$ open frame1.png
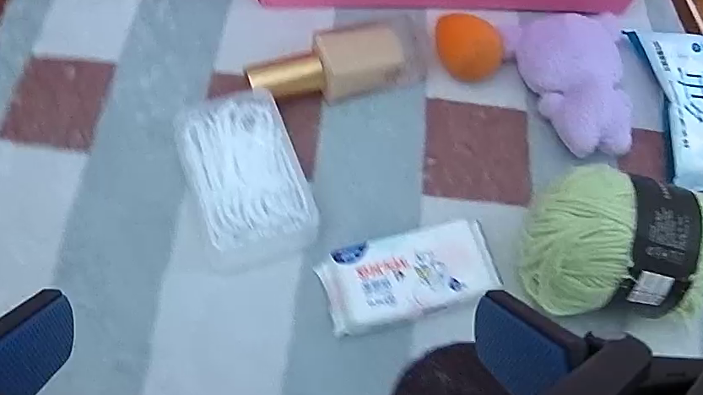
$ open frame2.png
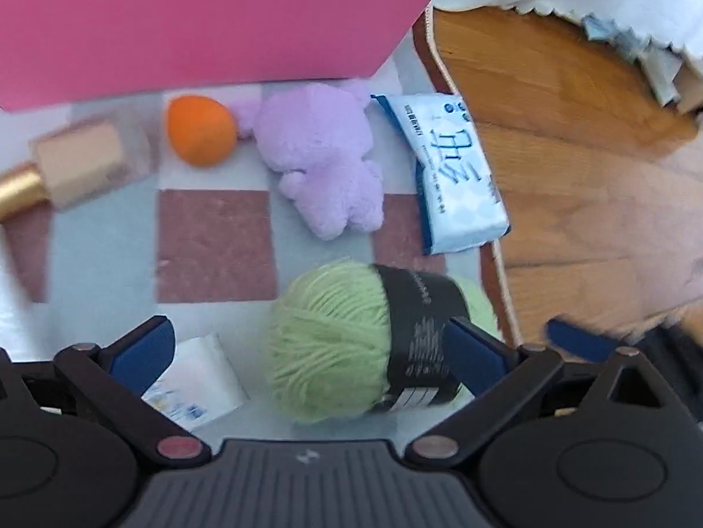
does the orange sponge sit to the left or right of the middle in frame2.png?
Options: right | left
left
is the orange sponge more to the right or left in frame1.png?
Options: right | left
right
